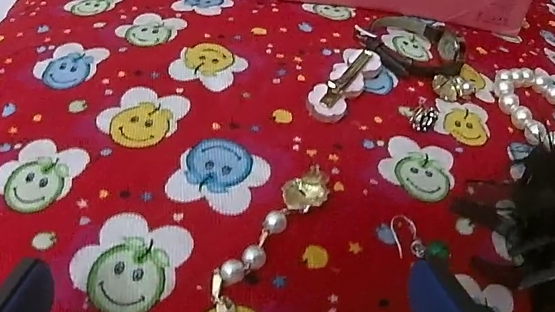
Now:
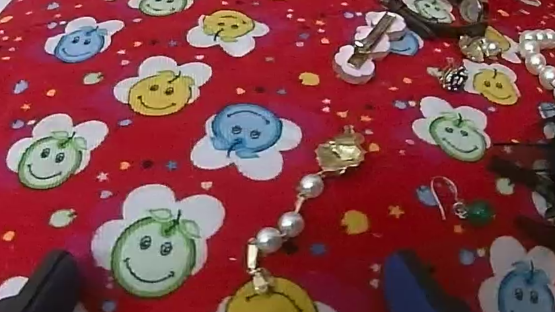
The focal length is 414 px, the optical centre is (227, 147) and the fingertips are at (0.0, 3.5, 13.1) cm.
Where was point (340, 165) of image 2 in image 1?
[304, 203]
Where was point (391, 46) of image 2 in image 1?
[366, 84]
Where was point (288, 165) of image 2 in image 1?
[255, 200]
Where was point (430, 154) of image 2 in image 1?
[393, 194]
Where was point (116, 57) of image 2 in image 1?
[101, 86]
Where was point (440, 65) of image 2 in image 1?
[412, 105]
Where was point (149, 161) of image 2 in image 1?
[126, 191]
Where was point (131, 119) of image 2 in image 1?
[112, 149]
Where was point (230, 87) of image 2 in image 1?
[206, 122]
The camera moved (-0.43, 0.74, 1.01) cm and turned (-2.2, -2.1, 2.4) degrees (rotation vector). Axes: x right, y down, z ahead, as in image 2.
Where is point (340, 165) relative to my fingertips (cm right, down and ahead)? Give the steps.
In image 1: (304, 203)
Lens distortion: small
Corrected for the turn = (304, 203) rotated by (2.2, 2.1, -2.4) degrees = (321, 184)
Disparity in x = 321 − 340 = -19 px
Pixels from centre = 321 − 227 = 94 px
Depth = (focal length × move right − pixels from centre × move ahead) ÷ disparity = (414 × (-0.43) − 94 × 1.01) ÷ (-19) = (-178.02 − 94.94) ÷ (-19) = -272.96 ÷ (-19) = 14.4 cm
Right of the camera = (x − centre x) × depth ÷ focal length = (340 − 227) × 14.4 ÷ 414 = 3.9 cm
Down from the camera = (y − centre y) × depth ÷ focal length = (165 − 147) × 14.4 ÷ 414 = 0.6 cm
From the fingertips = (right, down, depth) − fingertips = (3.9, 0.6, 14.4) − (0.0, 3.5, 13.1) = (3.9, -2.9, 1.3) cm
Between the fingers? no
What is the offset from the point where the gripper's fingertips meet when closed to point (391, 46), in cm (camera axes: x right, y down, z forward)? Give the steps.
In image 1: (366, 84)
Lens distortion: too large to triangulate
Depth by eye ≈ 19.8 cm
Right of the camera ≈ 8.5 cm
Down from the camera ≈ -5.3 cm
From the fingertips = (right, down, depth) − fingertips = (8.5, -5.3, 19.8) − (0.0, 3.5, 13.1) = (8.5, -8.8, 6.7) cm
Between the fingers? no
